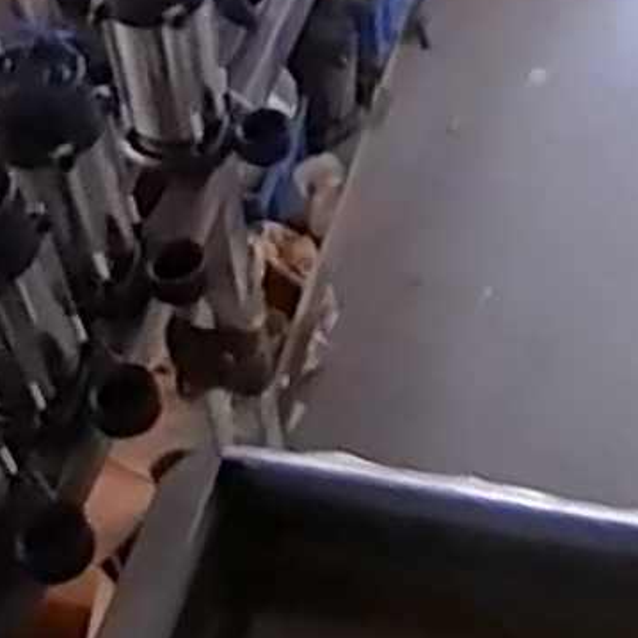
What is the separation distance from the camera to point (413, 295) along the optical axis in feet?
8.061

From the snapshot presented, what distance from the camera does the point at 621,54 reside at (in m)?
2.602

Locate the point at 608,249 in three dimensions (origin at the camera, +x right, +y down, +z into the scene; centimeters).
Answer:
(56.3, -13.6, 251.9)

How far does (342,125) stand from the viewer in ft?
7.630

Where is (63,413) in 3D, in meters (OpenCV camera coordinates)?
(-0.199, 0.073, 1.012)

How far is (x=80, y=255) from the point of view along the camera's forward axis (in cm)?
108.3

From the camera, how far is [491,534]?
3.210 ft

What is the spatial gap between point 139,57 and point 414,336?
1368 millimetres

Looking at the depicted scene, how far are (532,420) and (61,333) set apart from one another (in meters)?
1.487

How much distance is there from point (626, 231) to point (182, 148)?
1516mm

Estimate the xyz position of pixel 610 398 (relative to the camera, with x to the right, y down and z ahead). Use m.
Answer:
(0.547, 0.149, 2.442)

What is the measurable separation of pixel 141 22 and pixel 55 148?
0.205 metres

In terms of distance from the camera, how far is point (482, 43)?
2540mm

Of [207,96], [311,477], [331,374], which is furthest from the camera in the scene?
[331,374]

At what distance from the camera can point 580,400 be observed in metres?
2.430

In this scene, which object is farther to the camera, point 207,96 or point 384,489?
point 207,96

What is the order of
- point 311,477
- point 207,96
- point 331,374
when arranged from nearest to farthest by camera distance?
point 311,477 < point 207,96 < point 331,374

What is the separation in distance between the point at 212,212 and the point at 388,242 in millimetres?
1240

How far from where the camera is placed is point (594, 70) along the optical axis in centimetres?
258.2

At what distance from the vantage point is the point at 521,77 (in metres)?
2.515

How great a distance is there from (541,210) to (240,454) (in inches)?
63.40
